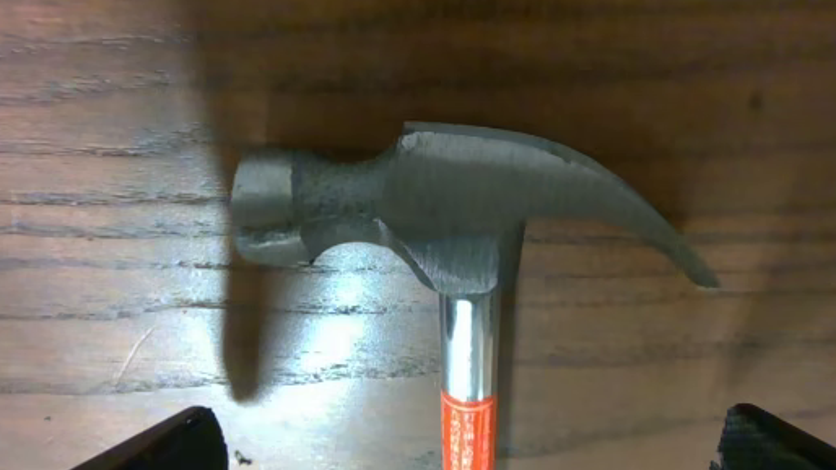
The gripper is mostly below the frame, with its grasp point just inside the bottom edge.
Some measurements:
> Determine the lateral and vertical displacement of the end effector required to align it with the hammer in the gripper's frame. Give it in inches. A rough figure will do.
Left by 0 inches; up by 2 inches
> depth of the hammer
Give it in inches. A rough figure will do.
About 3 inches
